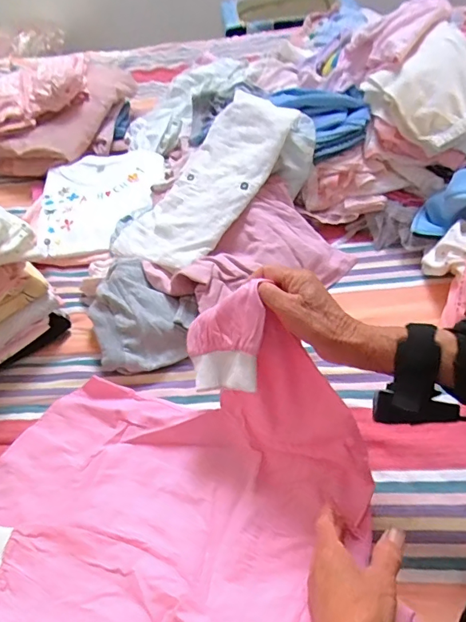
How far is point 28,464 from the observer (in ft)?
1.777

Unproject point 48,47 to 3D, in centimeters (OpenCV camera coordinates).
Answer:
(-82.8, -118.2, 204.7)

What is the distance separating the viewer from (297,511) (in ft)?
1.546

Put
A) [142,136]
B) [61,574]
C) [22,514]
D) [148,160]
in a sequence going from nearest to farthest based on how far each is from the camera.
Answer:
[61,574]
[22,514]
[148,160]
[142,136]

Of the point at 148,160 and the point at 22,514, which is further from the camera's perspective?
the point at 148,160

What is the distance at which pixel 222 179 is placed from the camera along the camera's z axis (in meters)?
0.705

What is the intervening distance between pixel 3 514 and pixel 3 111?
785 millimetres

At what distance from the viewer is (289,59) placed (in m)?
1.021

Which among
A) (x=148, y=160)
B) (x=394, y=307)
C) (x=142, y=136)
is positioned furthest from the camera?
(x=142, y=136)

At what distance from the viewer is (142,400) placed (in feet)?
1.927

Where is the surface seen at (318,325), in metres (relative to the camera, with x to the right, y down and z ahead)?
(0.077, 0.013, 0.410)

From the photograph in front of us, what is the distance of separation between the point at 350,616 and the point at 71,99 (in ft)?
3.248

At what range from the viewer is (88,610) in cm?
43.1

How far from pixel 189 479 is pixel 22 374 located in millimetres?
297

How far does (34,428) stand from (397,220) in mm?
591

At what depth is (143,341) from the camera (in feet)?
1.994

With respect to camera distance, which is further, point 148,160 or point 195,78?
point 195,78

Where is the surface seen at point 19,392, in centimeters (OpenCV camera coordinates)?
(-28.9, 11.0, 61.7)

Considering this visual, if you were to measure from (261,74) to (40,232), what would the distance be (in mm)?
594

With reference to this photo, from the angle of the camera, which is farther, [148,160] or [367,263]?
[148,160]

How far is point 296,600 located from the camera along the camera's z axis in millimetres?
422

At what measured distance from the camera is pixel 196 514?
0.484m

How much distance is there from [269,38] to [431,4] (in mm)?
706
